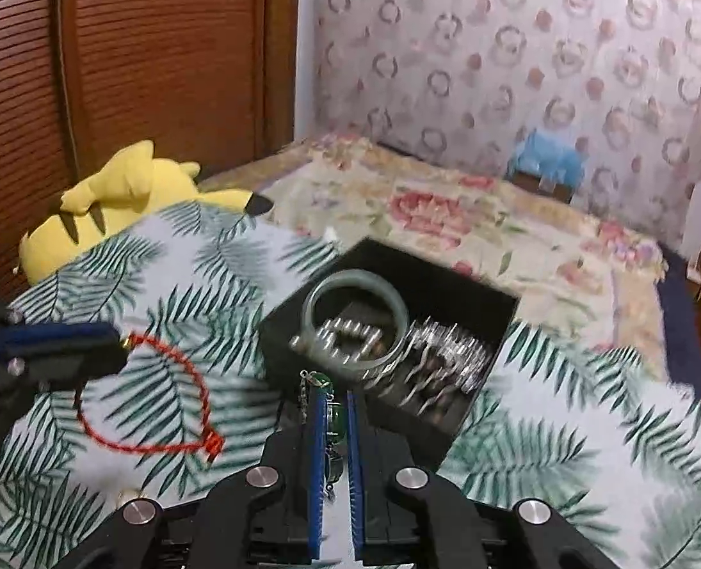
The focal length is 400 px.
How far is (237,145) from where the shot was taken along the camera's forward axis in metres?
1.292

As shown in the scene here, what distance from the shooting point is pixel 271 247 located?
15.49 inches

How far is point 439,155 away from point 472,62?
0.559 meters

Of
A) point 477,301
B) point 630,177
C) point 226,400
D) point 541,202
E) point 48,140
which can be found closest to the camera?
point 226,400

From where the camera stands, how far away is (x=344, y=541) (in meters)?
0.178

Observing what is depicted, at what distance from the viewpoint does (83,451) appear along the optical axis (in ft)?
0.652

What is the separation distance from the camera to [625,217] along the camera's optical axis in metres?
1.632

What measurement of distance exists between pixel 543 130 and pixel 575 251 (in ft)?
3.358

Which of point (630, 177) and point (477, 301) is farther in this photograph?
point (630, 177)

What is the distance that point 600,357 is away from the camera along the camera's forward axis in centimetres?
29.1

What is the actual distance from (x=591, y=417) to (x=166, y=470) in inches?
11.64

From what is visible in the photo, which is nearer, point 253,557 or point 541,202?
point 253,557

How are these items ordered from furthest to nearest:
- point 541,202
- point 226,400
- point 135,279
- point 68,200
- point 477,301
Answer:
1. point 541,202
2. point 68,200
3. point 135,279
4. point 477,301
5. point 226,400

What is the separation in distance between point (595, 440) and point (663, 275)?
1.111m

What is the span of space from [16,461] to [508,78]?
213.8cm

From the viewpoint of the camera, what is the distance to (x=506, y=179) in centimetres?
184.8

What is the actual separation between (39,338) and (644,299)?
3.912 ft

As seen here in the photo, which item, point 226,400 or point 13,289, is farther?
point 13,289

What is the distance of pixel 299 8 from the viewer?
1.912 metres

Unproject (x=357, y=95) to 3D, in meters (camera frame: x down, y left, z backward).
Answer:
(-1.093, -0.047, -2.098)

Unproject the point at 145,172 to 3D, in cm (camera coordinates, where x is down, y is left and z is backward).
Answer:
(-21.7, 38.5, -65.5)

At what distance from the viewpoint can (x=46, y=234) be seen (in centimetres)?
54.7

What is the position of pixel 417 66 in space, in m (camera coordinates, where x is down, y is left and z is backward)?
(-1.157, -0.358, -1.840)
